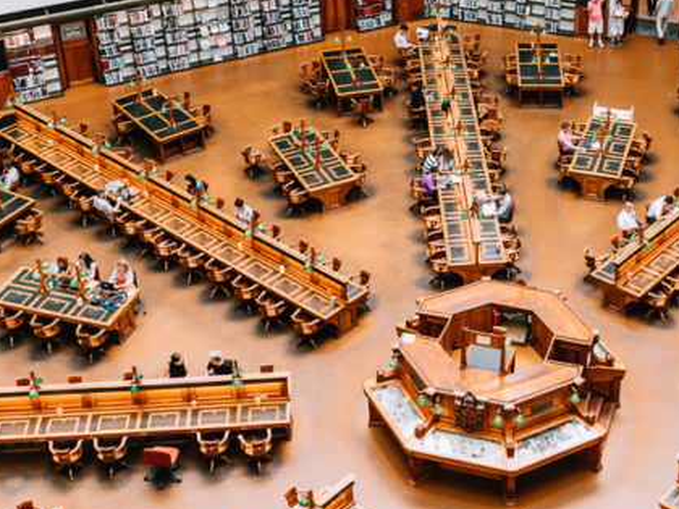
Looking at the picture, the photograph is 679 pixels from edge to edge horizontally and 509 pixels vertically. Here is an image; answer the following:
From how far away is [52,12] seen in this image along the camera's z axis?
26.0 meters

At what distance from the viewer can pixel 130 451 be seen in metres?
18.2

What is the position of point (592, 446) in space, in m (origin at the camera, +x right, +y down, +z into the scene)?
(3.44, 2.63, 17.21)

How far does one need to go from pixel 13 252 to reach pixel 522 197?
8.84 metres

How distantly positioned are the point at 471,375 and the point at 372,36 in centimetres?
1312

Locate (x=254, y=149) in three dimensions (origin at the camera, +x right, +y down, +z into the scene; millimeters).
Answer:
(-1613, -2038, 24835)

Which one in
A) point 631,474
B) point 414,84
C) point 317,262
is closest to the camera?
point 631,474

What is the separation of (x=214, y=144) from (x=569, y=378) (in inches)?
408

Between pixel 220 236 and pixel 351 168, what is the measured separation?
287 centimetres

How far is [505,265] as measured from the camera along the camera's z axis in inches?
808

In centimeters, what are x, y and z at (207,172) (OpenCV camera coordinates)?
(-244, -156, 2432)

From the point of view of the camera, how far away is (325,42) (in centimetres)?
2855

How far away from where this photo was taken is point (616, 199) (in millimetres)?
22728

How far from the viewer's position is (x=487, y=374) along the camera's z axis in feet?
57.7

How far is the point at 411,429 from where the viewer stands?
17.4 meters

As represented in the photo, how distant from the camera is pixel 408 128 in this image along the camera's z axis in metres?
25.4

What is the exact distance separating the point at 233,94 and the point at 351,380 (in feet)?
31.1

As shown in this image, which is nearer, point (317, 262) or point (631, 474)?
point (631, 474)

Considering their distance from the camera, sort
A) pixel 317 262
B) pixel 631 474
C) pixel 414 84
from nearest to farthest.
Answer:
1. pixel 631 474
2. pixel 317 262
3. pixel 414 84

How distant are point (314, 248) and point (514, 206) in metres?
3.70

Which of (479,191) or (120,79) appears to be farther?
(120,79)

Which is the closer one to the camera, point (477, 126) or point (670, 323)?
point (670, 323)

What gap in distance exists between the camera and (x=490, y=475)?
1698cm
